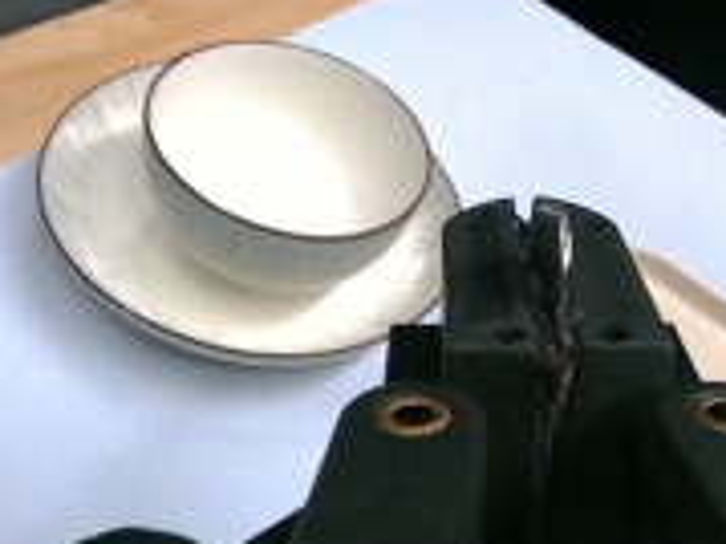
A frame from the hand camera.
- Say which is nearer to the lens: point (569, 509) or point (375, 343). Answer in a sentence.
- Point (569, 509) and point (375, 343) differ in depth, and the closer of them is point (569, 509).
- Farther one, point (156, 6) or point (18, 18)? Answer in a sentence.
- Seen from the camera, of point (156, 6) and point (18, 18) the further one is point (18, 18).
- Say the depth of point (513, 399). Tell me briefly.
- The distance from the camera to point (513, 399) is 8.2 cm.
- Can you tell how far point (691, 172) is from the camera? Answer in a sentence.
- The distance between the camera and point (691, 172) comes out to 53.4 cm.
- What's the z-distance of point (249, 338) from the camera? Tell me briefly.
- Along the camera's viewing axis, point (249, 338) is 34.9 cm out.
